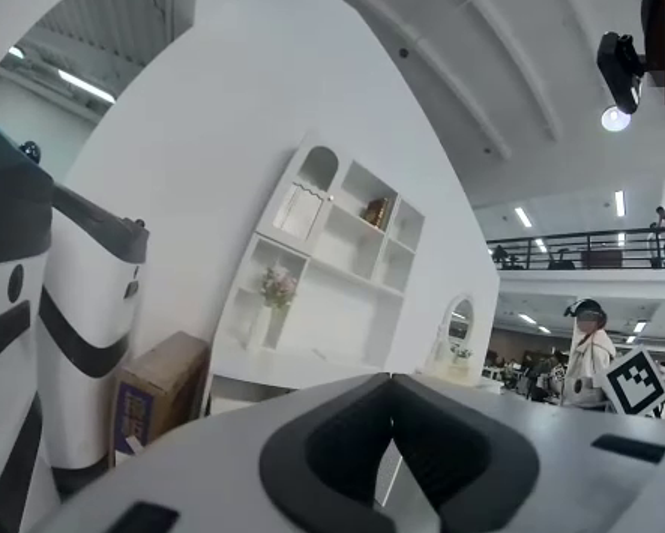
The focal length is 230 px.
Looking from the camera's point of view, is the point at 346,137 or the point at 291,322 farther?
the point at 346,137

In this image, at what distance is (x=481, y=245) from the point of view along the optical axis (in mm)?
2329

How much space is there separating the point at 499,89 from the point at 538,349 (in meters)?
8.816

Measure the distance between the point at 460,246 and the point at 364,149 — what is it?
1413mm

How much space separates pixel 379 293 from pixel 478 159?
6.192 metres

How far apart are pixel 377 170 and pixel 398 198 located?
37.7cm

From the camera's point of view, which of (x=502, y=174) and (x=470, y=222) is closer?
(x=470, y=222)

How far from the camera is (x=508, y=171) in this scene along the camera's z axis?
5014 mm

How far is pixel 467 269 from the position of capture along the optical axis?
2194 mm

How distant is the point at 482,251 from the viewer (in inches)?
92.43

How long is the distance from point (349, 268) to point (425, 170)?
4.056 ft

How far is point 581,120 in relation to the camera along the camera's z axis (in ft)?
8.951

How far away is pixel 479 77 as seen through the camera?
3.445 metres

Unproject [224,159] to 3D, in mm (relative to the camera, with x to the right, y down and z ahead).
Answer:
(-631, -588, 1218)

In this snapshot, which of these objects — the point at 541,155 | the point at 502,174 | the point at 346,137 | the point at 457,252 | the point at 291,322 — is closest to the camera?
the point at 291,322

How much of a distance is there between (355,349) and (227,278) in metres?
0.952

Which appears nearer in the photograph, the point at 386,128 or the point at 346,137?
the point at 346,137

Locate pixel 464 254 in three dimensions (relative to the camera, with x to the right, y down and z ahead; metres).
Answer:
(1.412, -0.132, 2.164)

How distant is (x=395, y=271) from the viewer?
161.2 centimetres

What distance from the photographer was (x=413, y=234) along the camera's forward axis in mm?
1578

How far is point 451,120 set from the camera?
15.287 feet

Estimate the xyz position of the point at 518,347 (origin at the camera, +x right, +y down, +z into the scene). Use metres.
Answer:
(7.057, 3.301, 6.629)

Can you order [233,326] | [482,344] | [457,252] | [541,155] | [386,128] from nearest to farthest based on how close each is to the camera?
[233,326] → [386,128] → [457,252] → [482,344] → [541,155]
